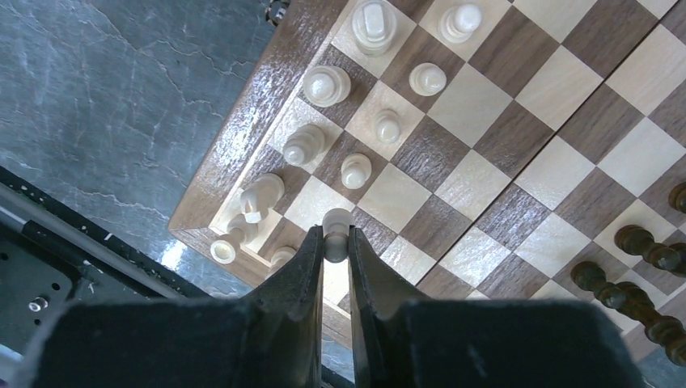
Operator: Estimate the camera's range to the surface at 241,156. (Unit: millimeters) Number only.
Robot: 193
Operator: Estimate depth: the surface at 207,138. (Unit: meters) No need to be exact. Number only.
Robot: 0.22
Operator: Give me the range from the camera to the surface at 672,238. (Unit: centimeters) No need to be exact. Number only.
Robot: 19
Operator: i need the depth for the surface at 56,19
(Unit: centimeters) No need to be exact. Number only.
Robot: 20
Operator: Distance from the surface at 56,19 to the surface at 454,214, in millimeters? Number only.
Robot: 255
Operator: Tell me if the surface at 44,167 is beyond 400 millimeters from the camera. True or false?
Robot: False
